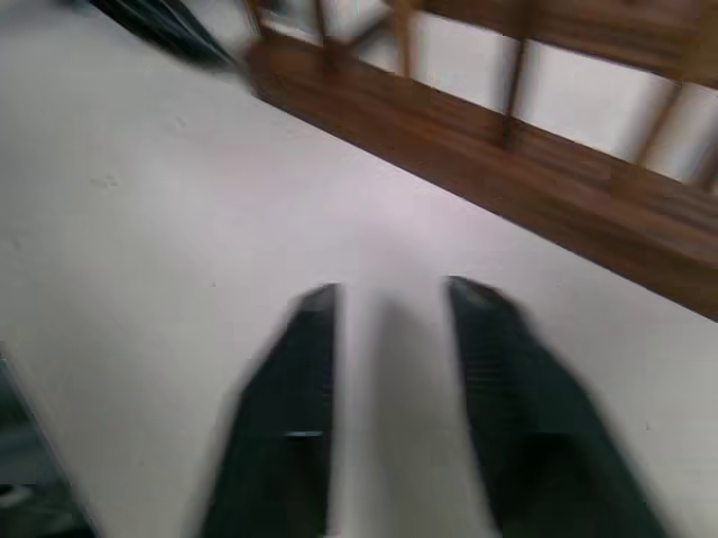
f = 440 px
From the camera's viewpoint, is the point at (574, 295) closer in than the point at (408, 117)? Yes.
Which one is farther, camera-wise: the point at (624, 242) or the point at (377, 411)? The point at (624, 242).
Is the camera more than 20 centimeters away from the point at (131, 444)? No.
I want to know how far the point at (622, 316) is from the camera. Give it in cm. 12.3 centimeters.
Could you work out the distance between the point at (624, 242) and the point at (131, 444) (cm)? 15.0 centimeters.
